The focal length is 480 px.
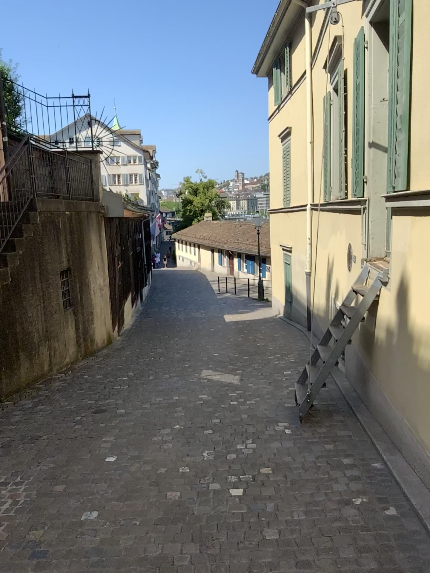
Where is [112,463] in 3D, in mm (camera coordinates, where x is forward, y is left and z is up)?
(3760, 818, -1406)

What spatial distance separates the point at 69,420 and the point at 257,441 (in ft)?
6.84

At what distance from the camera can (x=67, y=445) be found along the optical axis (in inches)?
167

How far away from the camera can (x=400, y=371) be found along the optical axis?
11.6 ft

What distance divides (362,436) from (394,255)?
1.53 meters

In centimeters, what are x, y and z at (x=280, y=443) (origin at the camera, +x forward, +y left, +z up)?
(397, -53, -132)

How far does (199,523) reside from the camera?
277 cm

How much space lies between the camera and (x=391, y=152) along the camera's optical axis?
11.6 ft

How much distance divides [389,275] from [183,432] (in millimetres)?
2274

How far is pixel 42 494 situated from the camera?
10.8 ft

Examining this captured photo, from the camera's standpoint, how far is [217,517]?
284 cm

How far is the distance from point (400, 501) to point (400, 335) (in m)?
1.15

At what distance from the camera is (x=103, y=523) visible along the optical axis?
2832 millimetres

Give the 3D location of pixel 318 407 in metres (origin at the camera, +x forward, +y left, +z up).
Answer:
(4.80, -1.03, -1.23)

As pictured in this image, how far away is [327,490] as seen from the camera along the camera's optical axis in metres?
3.08

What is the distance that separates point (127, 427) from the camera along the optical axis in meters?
4.60
